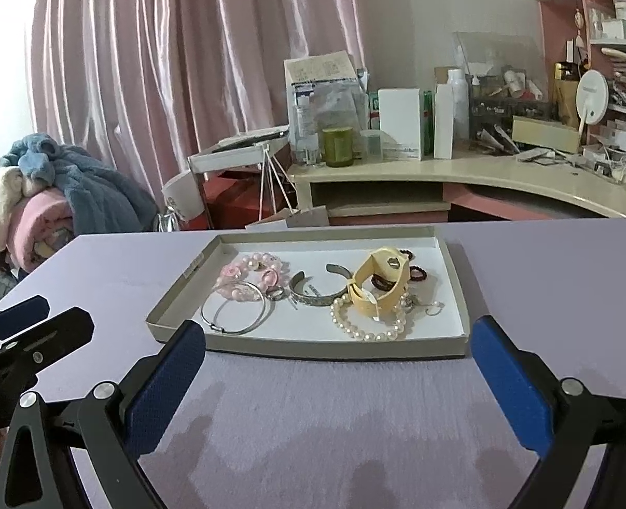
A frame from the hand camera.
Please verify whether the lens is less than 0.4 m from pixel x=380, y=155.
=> no
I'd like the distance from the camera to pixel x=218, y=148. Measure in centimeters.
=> 85.6 cm
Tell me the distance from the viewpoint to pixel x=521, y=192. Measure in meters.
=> 0.635 m
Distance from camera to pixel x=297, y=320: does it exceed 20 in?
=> no
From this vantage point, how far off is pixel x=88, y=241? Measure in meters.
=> 0.582 m
